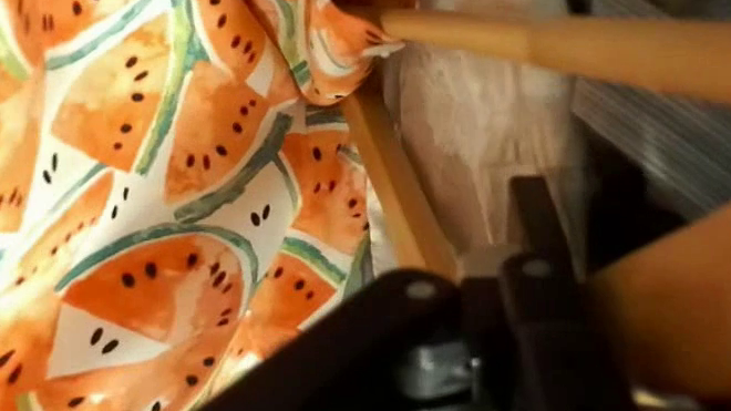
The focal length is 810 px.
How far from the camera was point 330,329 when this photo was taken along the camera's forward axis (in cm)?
11.2

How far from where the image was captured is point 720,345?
0.331ft

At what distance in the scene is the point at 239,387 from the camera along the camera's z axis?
102mm

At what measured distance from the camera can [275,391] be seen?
3.94 inches

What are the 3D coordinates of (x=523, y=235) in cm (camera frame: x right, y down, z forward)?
(2.9, 0.5, 14.6)

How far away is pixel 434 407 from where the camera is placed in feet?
0.410

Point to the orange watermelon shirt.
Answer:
(92, 96)

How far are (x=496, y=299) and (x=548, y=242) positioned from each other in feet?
0.057

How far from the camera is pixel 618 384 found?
0.300 feet

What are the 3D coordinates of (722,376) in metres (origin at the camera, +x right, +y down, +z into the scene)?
(0.044, 0.021, 0.099)

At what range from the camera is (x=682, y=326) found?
106mm

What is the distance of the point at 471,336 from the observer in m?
0.121
